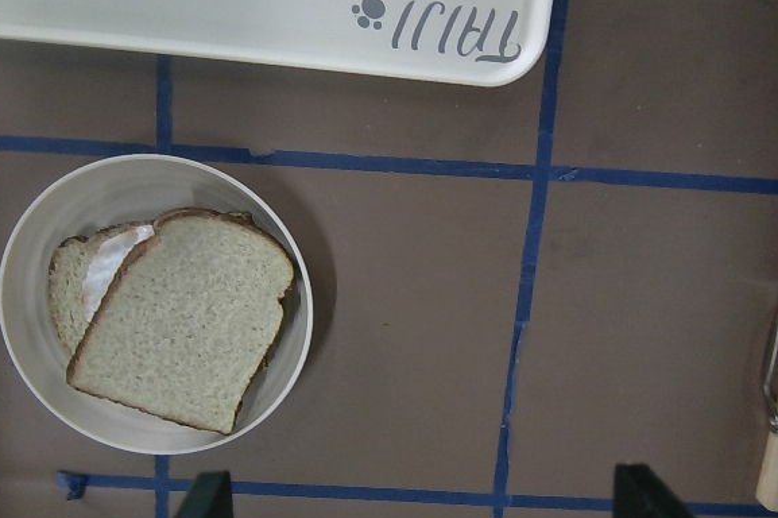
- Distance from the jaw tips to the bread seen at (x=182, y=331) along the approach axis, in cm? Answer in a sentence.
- I'd say 22.9 centimeters.
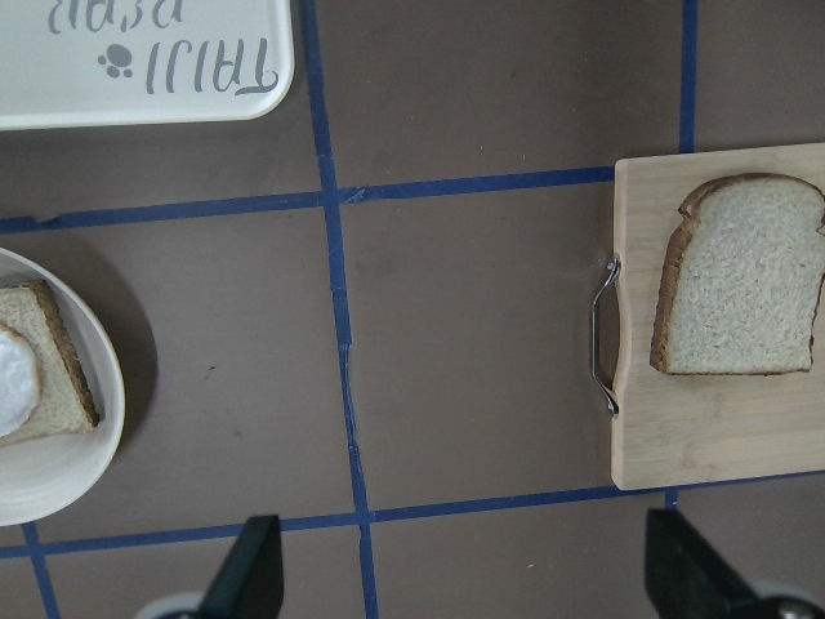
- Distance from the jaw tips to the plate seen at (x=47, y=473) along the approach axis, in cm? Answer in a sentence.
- I'd say 24.9 centimeters.
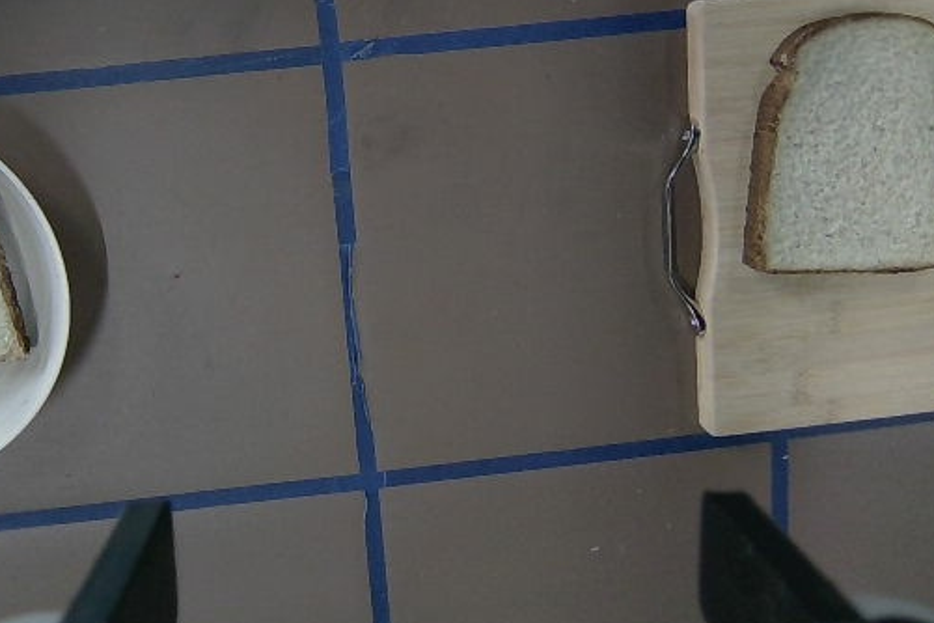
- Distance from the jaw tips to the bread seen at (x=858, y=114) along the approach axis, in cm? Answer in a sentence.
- I'd say 29.3 centimeters.
